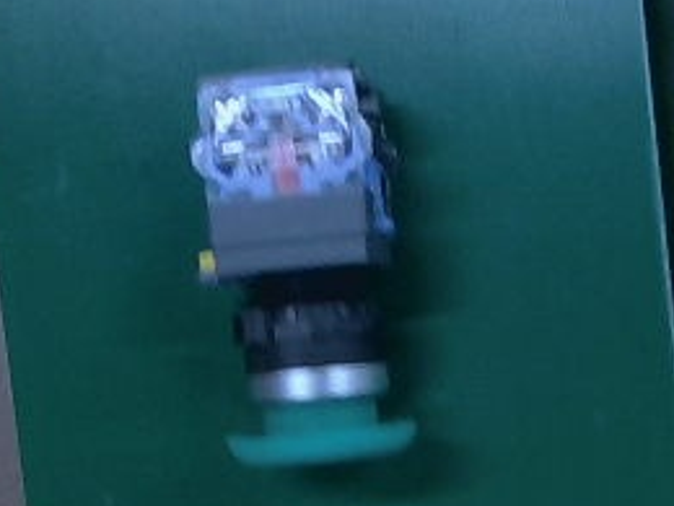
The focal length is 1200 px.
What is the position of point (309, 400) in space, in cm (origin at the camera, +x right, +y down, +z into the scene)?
(-0.5, 3.0, 24.7)

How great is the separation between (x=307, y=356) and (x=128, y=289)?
4.9 cm

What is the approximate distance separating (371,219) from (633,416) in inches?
2.76

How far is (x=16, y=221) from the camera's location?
27.8cm

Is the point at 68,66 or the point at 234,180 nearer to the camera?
the point at 234,180

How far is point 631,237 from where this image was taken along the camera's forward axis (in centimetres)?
25.0

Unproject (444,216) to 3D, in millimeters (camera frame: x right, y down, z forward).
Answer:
(23, -8, 259)

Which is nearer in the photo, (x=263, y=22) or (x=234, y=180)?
(x=234, y=180)

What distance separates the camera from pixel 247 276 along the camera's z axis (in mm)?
248

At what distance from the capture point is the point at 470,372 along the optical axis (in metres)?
0.258

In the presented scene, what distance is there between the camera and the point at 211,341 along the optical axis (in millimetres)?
270

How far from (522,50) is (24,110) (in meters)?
0.110

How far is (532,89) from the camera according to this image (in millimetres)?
254

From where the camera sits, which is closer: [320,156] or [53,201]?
[320,156]

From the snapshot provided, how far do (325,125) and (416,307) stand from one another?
0.148 ft

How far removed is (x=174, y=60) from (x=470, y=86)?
0.212 ft

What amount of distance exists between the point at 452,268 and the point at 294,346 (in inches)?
1.52

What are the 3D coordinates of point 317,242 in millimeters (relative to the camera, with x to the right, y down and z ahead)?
(-4, -2, 240)

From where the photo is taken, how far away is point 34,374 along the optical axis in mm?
278

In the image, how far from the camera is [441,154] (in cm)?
25.9

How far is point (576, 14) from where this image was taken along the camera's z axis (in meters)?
0.252
